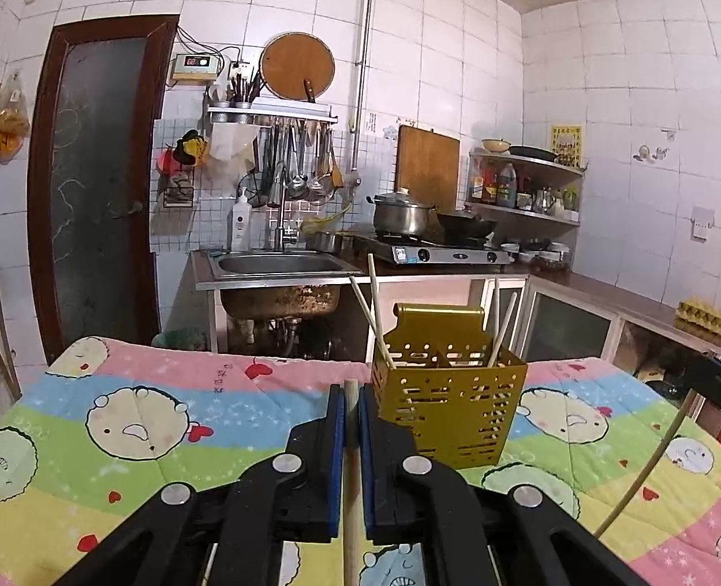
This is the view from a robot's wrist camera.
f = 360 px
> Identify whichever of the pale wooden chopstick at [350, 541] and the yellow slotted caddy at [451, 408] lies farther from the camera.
the yellow slotted caddy
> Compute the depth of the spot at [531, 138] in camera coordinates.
2.15 m
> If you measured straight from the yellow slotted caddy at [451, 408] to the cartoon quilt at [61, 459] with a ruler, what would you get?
0.42 m
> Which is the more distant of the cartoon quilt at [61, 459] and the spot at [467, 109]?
the spot at [467, 109]
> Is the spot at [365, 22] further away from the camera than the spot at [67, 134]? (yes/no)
yes
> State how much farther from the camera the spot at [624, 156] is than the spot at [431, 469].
1.49 m
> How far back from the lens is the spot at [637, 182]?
1.51 m
